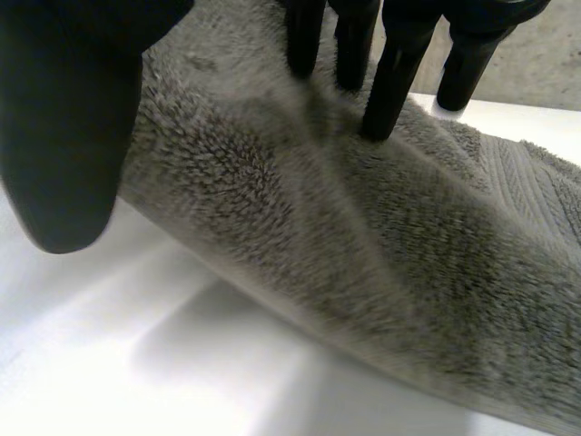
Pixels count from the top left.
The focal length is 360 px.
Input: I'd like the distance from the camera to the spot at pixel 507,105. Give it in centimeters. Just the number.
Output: 56.8
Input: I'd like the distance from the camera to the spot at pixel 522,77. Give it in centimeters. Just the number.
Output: 55.3
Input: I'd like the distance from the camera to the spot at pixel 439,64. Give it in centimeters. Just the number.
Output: 60.4
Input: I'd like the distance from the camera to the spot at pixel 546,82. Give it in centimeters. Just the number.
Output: 54.0
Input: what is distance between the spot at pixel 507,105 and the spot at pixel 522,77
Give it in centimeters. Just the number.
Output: 4.5
